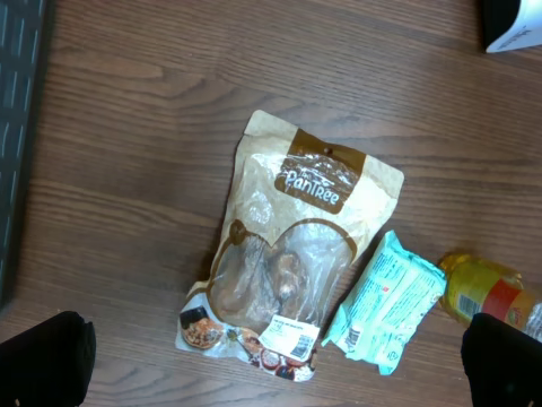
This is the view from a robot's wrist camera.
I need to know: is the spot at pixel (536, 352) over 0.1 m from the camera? No.
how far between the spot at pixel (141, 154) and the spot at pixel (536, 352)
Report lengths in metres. Approx. 0.322 m.
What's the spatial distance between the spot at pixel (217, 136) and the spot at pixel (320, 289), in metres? Approx. 0.171 m.
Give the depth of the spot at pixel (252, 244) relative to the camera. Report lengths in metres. Approx. 0.318 m.
